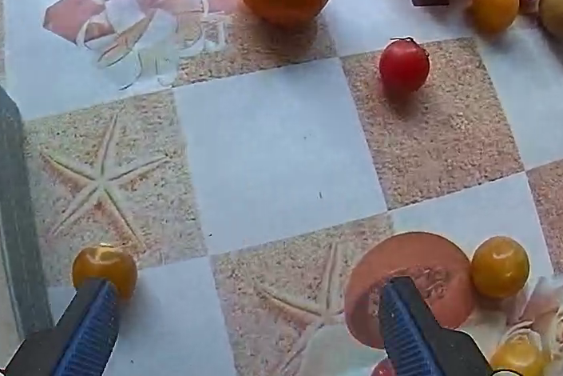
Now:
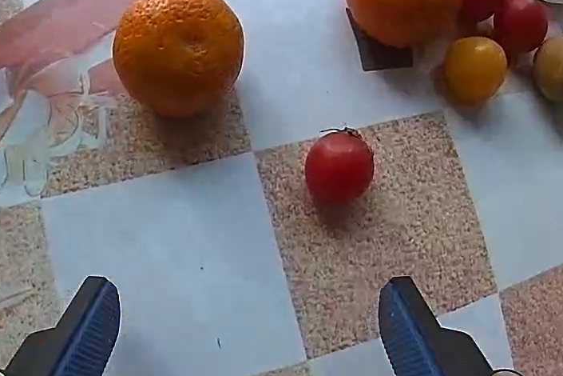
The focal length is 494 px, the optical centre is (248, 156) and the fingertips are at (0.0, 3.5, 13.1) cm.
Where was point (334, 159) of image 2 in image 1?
[401, 58]
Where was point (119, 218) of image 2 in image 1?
[238, 101]
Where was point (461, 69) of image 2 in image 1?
[485, 5]
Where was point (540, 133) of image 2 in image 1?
[546, 58]
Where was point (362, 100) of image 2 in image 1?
[414, 25]
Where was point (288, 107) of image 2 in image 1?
[362, 27]
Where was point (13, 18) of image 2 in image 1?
out of view
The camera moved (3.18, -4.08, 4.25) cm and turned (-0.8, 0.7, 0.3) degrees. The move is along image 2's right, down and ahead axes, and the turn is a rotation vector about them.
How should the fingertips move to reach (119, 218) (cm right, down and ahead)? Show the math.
In image 1: (238, 101)
Lens distortion: small
With the camera's turn undone = (238, 101) rotated by (0.8, -0.7, -0.3) degrees = (232, 94)
Disparity in y = 94 - 218 = -124 px
Pixels from centre = 94 - 156 = -62 px
Depth = (focal length * move down - pixels from centre * move ahead) / disparity = (494 * (-4.08) - (-62) * 4.25) / (-124) = (-2015.52 - (-263.5)) / (-124) = -1752.02 / (-124) = 14.1 cm
Right of the camera = (x - centre x) * depth / focal length = (119 - 248) * 14.1 / 494 = -3.7 cm
Down from the camera = (y - centre y) * depth / focal length = (218 - 156) * 14.1 / 494 = 1.8 cm
From the fingertips = (right, down, depth) - fingertips = (-3.7, 1.8, 14.1) - (0.0, 3.5, 13.1) = (-3.7, -1.7, 1.0) cm
If I closed now, would that point be between the fingertips? no
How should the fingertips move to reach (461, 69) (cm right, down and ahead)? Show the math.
In image 1: (485, 5)
Lens distortion: too large to triangulate
Depth ~ 14.7 cm
Right of the camera ~ 6.9 cm
Down from the camera ~ -2.8 cm
From the fingertips = (right, down, depth) - fingertips = (6.9, -2.8, 14.7) - (0.0, 3.5, 13.1) = (6.9, -6.3, 1.6) cm
If I closed now, would that point be between the fingertips? no
